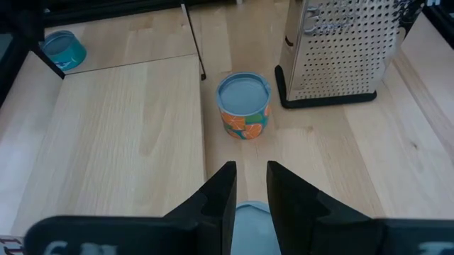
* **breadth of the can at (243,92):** 5.7 centimetres.
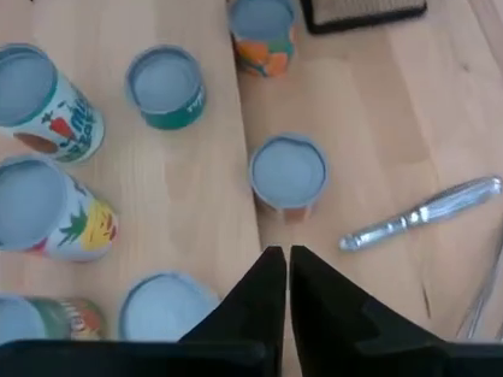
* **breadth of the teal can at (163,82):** 6.1 centimetres.
